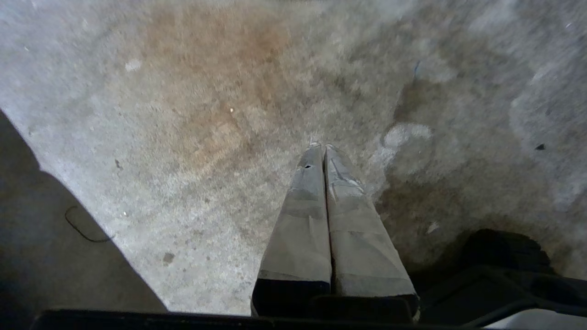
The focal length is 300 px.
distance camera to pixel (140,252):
21in
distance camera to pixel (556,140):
19in
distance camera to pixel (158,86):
19in
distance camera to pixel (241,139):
19in
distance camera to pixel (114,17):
18in
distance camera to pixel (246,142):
19in
